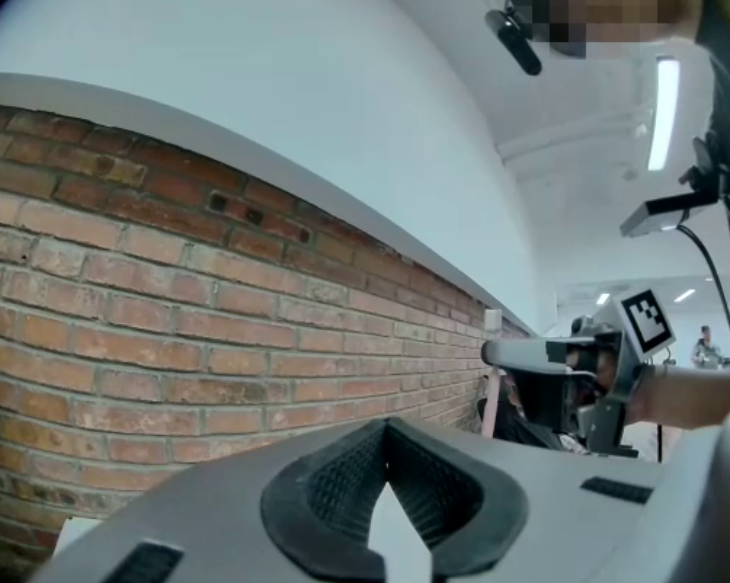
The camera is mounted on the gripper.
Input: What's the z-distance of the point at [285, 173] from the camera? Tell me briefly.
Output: Maybe 380 mm.
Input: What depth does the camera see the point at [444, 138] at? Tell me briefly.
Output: About 769 mm from the camera.
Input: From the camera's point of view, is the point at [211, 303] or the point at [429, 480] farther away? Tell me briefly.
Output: It's the point at [211, 303].
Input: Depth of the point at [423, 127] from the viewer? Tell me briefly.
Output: Maybe 663 mm.
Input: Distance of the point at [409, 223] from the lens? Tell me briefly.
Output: About 534 mm.
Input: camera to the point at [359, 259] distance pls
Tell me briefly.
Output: 605 mm.
